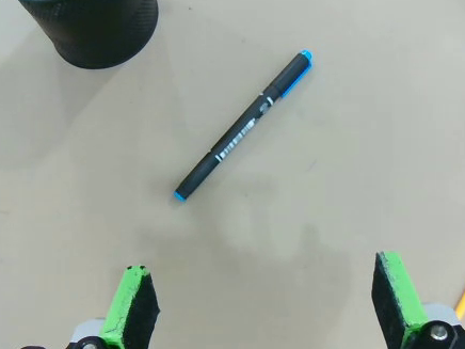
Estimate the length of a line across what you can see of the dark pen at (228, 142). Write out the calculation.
Actual span: about 13.2 cm
Edges: (177, 198), (311, 53)
Apparent span = sqrt((311 - 177)^2 + (198 - 53)^2) = 197 px
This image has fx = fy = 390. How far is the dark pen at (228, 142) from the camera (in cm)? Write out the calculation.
Depth = focal length * actual span / apparent span = 390 * 13.2 / 197 = 26.1 cm
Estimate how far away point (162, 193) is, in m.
0.242
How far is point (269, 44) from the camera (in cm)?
26.2
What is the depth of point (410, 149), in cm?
26.9
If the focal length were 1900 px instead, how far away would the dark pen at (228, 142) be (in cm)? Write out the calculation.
Depth = focal length * actual span / apparent span = 1900 * 13.2 / 197 = 127.3 cm
